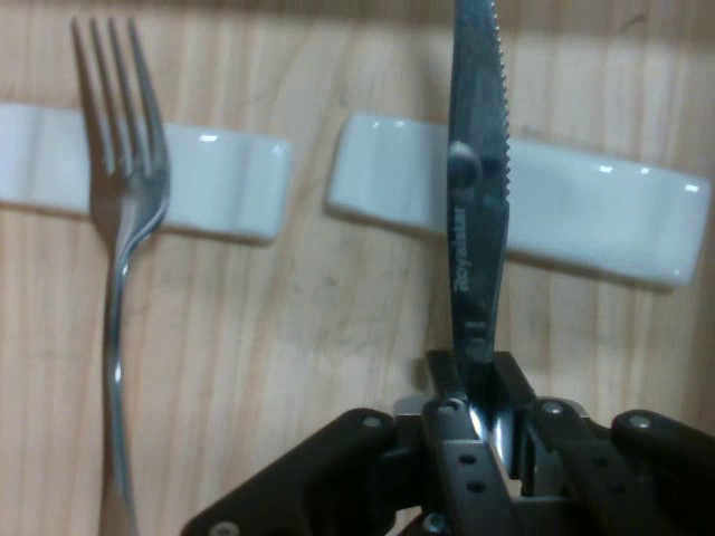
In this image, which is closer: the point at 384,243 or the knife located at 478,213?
the knife located at 478,213

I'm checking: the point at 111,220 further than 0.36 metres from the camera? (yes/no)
no

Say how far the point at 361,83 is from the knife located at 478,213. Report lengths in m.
0.07 metres

